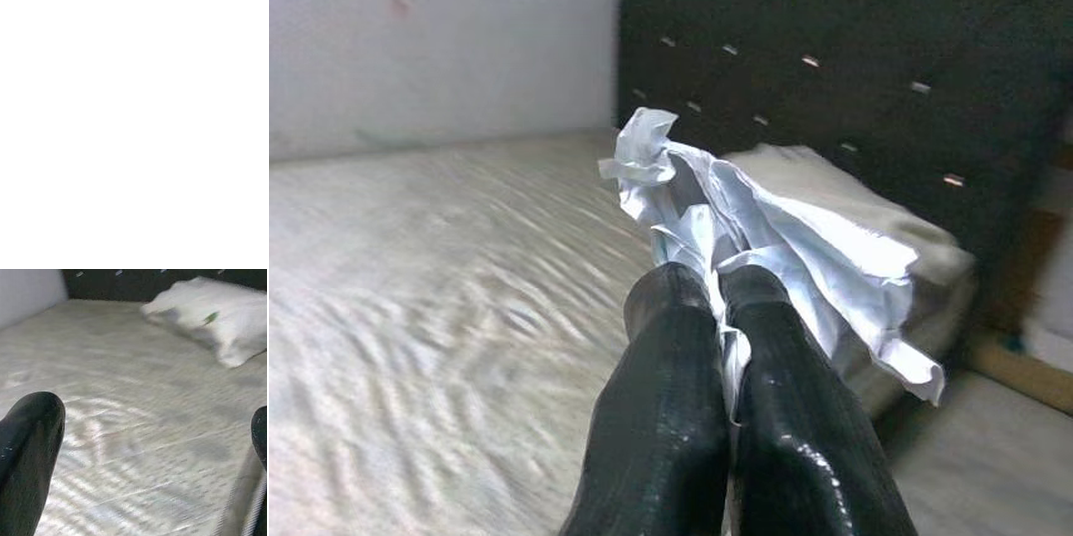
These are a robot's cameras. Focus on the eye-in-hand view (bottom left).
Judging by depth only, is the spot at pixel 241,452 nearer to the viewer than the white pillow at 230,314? yes
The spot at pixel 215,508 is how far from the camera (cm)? 53.2 centimeters
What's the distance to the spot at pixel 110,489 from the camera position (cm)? 59.3 centimeters
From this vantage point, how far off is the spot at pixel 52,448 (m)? 0.093 meters
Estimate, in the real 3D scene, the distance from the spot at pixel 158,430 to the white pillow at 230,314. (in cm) 48.1 centimeters
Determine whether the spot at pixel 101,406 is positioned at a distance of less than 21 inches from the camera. no
